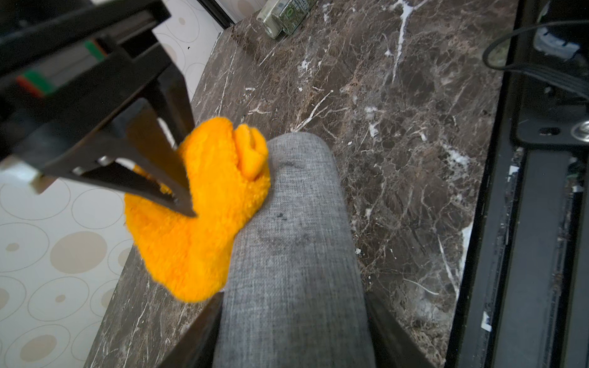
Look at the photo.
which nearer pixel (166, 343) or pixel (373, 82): pixel (373, 82)
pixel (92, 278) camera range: 57.3 cm
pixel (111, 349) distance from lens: 48.8 cm
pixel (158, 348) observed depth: 38.3 cm
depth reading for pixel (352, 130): 27.6 cm
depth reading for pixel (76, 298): 55.4 cm
